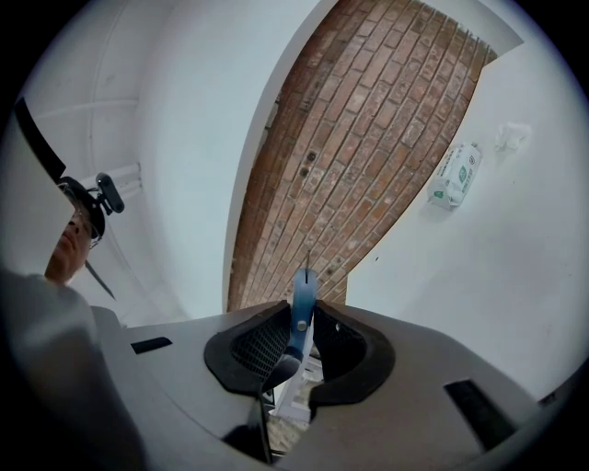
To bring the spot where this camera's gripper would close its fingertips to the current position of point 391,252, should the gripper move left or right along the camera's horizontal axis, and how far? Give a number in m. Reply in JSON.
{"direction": "right", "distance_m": 0.320}

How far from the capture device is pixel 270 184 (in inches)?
24.53

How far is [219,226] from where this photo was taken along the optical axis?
0.670 metres

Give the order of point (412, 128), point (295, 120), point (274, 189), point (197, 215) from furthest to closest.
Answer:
1. point (197, 215)
2. point (274, 189)
3. point (295, 120)
4. point (412, 128)

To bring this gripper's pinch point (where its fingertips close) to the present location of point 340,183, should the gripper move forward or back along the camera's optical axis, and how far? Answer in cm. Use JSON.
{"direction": "forward", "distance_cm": 41.5}

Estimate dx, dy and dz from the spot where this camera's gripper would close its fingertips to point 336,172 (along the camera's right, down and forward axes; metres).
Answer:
(0.149, -0.298, 0.401)

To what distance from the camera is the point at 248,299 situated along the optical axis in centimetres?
119.0

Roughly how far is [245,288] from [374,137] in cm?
131.3

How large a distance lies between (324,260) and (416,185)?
1.756 ft

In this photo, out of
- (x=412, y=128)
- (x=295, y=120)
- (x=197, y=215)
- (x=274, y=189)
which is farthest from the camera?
(x=197, y=215)

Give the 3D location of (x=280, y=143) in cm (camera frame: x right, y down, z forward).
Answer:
(-8.4, -38.5, 52.2)

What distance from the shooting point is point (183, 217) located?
30.67 inches

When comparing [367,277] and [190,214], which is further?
[190,214]

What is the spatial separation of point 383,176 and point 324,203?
25.8 centimetres

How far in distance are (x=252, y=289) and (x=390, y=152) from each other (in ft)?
4.075

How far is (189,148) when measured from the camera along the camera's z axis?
0.525 meters

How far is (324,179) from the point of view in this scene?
0.535 metres

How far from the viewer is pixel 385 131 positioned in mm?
378

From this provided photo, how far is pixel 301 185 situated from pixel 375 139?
1.117 feet

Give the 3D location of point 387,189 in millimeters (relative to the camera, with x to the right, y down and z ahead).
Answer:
(336, -173, 468)

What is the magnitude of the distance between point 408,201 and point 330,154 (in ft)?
1.165

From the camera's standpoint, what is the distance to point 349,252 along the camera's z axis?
63.8 cm

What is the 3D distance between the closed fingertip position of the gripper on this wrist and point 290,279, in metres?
0.791

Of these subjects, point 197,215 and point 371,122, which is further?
point 197,215

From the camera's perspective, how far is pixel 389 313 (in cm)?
28.6

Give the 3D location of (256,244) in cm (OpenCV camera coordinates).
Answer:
(-26.8, 5.7, 82.6)

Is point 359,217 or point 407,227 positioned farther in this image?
point 359,217
